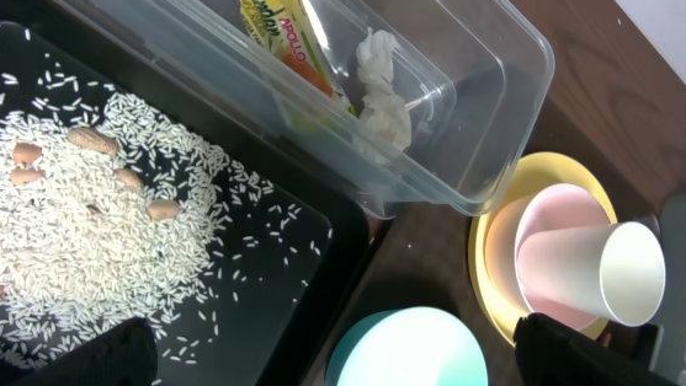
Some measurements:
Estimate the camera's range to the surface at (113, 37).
23.5cm.
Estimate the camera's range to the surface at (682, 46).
47.5cm.
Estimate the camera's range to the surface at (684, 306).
39.6cm.
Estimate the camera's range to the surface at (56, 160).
22.7cm.
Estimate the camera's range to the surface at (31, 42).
22.8cm.
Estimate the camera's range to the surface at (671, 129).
49.0cm.
